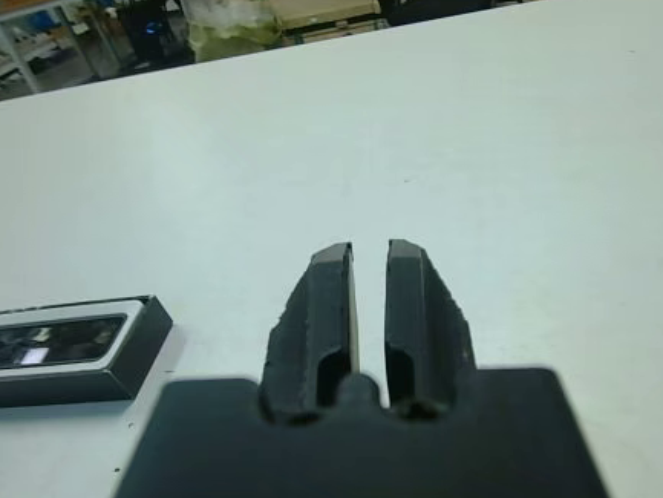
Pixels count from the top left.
Measure the box at x=49, y=356 to the spot at pixel x=432, y=5, straight line. Measure in cm. Round it.
Approximately 230 cm.

How far do you reckon the spot at pixel x=564, y=95 is from the spot at pixel x=35, y=80? Measure in cm. Round it.
About 438 cm.

Checking: how far is the spot at pixel x=469, y=215 from my camera right now? Measure in cm. Round it.
Around 27 cm.

From the camera's point of view, which is nearer: the spot at pixel x=432, y=5 or the box at x=49, y=356?
I'd say the box at x=49, y=356.

Which object, the spot at pixel x=80, y=152 or the spot at pixel x=35, y=80, has more distance to the camera?
The spot at pixel x=35, y=80 is further away.

how far past the spot at pixel x=564, y=95 is the spot at pixel x=429, y=26, depth-wise
Measure in cm. Round it.
Just about 23 cm.

